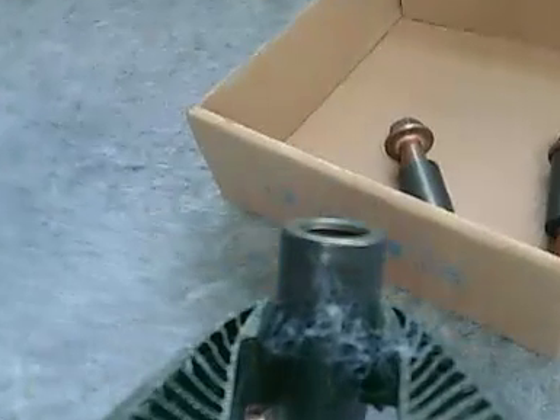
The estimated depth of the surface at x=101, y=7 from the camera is 43.1 centimetres.
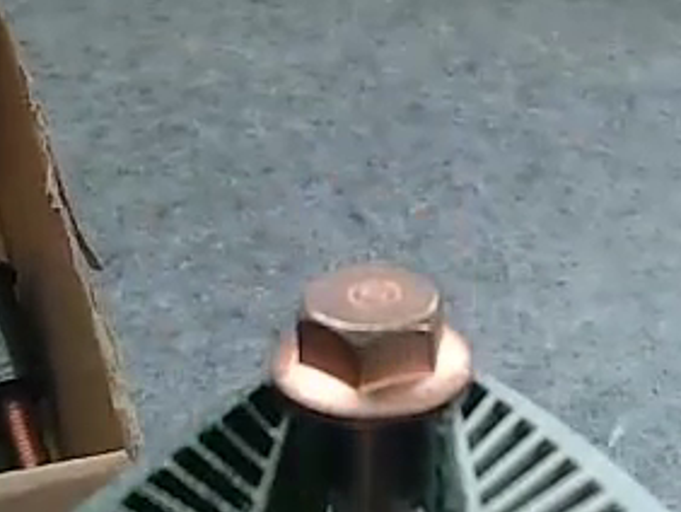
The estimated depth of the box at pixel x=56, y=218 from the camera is 26.7 centimetres.
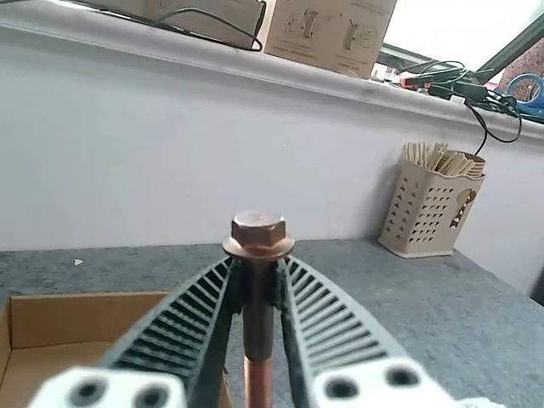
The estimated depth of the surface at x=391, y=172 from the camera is 68.7 centimetres.
